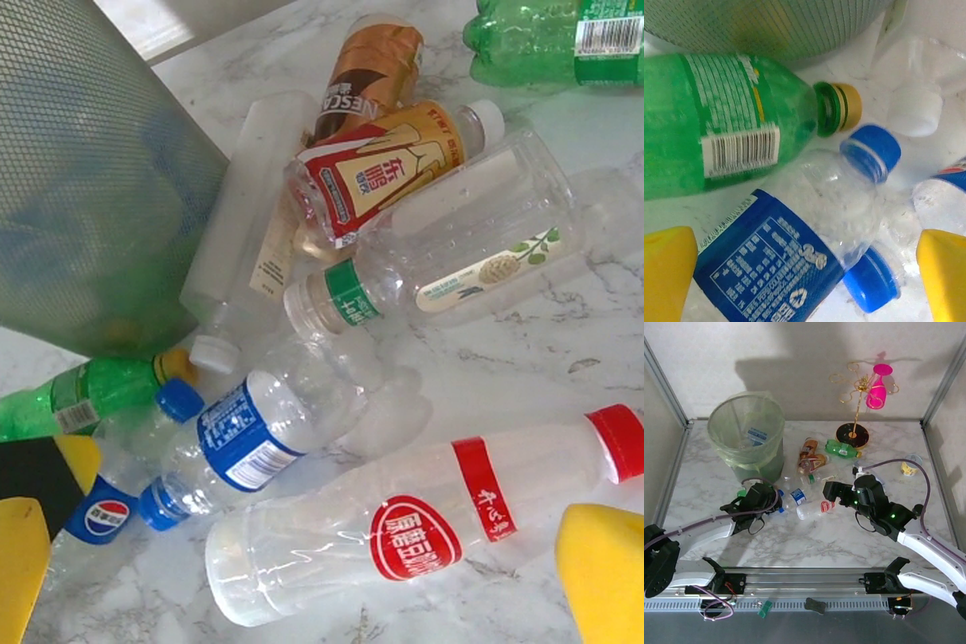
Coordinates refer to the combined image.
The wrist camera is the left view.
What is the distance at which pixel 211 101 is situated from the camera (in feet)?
1.742

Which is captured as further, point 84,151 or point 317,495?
point 84,151

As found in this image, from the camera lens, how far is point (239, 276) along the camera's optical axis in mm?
340

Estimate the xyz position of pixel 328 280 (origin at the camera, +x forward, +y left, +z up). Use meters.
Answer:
(0.304, -0.003, 0.024)

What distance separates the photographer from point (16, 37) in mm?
246

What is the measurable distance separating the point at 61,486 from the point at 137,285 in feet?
0.463

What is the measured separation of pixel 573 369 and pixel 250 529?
0.177 meters

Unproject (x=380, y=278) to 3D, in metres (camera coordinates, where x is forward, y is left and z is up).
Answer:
(0.286, -0.031, 0.023)

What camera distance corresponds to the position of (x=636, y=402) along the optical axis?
9.79 inches

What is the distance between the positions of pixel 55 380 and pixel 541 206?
0.333m

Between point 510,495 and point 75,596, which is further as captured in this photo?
point 75,596

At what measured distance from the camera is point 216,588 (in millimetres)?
245

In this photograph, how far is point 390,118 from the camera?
0.303 meters

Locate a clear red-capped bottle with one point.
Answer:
[435, 524]

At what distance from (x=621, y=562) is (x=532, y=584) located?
18.8cm

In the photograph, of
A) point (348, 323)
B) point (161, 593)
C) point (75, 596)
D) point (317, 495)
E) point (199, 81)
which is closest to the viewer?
point (317, 495)

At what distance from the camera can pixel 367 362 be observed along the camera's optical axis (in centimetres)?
31.6

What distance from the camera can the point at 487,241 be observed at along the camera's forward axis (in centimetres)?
26.7
